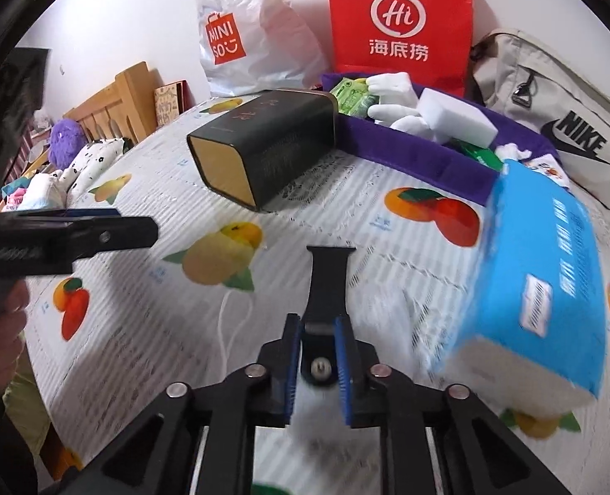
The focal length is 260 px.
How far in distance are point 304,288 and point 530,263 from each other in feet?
0.417

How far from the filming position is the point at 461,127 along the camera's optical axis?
0.668ft

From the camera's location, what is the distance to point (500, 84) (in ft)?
0.788

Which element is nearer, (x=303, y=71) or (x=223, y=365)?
(x=223, y=365)

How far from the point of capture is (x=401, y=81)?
0.239 metres

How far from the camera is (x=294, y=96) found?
0.208 meters

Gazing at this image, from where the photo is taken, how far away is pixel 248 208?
207 mm

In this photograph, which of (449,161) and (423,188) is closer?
(449,161)

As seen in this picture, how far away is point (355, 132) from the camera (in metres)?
0.227

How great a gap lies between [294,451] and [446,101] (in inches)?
12.23

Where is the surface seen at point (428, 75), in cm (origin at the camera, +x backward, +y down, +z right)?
(-30.2, -27.5, 19.0)

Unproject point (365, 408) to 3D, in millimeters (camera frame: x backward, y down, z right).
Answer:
(-64, 48, 18)

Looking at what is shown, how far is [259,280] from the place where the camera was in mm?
162

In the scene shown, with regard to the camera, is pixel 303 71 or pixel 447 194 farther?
pixel 303 71

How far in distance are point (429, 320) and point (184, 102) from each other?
3.001ft

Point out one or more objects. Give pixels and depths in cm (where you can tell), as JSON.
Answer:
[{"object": "blue tissue pack", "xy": [541, 273]}, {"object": "purple cloth tray", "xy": [416, 157], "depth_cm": 20.2}, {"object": "black watch strap", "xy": [327, 283], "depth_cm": 15.2}]

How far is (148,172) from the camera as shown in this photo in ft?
0.924

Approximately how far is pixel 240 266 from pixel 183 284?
4.3cm
